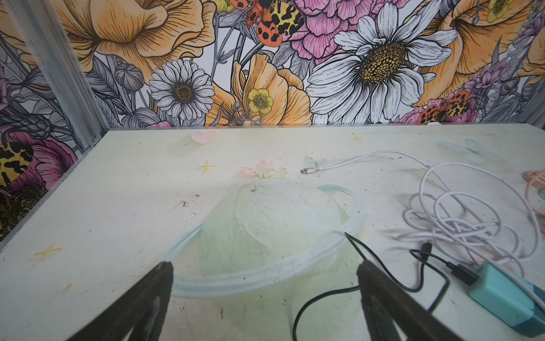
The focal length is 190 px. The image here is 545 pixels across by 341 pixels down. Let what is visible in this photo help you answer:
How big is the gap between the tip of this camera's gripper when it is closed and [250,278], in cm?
11.7

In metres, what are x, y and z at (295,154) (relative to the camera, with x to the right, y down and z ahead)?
(0.055, -0.020, 0.368)

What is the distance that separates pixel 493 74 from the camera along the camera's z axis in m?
0.500

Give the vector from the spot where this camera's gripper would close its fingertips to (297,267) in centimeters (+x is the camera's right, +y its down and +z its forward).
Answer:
(3.3, 5.3, 11.2)

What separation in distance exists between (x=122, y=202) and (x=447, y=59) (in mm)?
715

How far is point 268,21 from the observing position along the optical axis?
0.360 meters

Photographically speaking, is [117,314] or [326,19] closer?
[117,314]

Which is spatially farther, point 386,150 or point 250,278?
point 386,150

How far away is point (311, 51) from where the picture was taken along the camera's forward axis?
0.399 m

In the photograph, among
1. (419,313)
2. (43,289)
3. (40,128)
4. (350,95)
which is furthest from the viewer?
(350,95)

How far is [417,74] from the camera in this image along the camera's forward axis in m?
0.468

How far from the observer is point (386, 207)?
281 millimetres

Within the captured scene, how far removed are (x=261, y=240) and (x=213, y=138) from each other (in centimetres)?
23.3

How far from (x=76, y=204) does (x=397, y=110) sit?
688mm

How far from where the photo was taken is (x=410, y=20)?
39.5cm

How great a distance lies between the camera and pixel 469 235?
0.224 metres

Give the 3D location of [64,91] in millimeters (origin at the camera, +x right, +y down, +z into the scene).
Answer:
(-364, -123, 344)

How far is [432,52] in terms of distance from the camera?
441 mm

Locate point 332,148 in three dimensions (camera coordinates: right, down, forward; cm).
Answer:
(13.6, -3.2, 39.3)

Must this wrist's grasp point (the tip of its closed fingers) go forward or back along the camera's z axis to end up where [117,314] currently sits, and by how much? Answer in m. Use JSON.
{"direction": "back", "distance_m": 0.031}

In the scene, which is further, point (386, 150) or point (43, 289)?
point (386, 150)

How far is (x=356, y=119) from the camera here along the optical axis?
51.5 cm

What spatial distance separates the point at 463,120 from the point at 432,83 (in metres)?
0.205

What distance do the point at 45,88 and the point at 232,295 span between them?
43.7 cm

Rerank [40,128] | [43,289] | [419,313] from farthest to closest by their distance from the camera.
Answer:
[40,128]
[43,289]
[419,313]

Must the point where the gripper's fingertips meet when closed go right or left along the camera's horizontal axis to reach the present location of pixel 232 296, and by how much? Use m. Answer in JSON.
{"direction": "left", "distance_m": 0.032}

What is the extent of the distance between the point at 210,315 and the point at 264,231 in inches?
3.74
